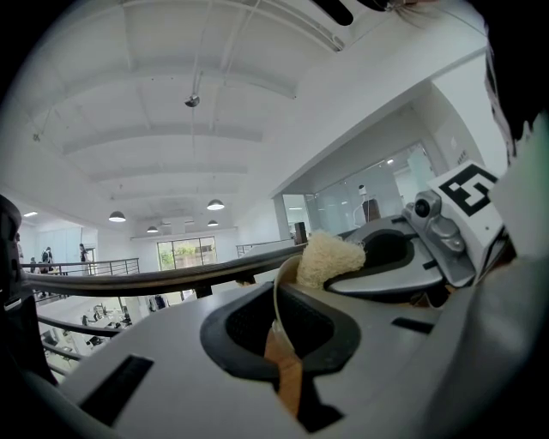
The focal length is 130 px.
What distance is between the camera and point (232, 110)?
2.244 metres

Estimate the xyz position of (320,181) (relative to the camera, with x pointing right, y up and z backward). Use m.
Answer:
(1.557, 1.284, -4.093)

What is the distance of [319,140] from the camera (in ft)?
5.780

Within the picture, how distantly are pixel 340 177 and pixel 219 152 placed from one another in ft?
12.160

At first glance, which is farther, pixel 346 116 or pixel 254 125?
pixel 254 125

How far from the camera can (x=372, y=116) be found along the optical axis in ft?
3.446

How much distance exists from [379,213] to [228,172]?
4384mm

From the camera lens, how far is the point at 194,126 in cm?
236.1

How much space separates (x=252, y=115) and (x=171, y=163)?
2.881 metres

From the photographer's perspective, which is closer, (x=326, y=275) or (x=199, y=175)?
(x=326, y=275)

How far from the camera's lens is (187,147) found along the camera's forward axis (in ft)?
9.478

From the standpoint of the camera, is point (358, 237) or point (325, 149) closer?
point (358, 237)

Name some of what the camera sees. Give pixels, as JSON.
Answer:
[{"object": "bowl", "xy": [274, 298]}]

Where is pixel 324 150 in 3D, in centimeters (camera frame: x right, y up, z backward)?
(77.7, 105.9, -176.7)

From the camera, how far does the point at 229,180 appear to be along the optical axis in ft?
15.696

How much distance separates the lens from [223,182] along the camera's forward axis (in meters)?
4.810

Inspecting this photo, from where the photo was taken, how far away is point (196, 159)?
3.424m

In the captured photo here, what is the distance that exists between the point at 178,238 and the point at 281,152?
6320mm
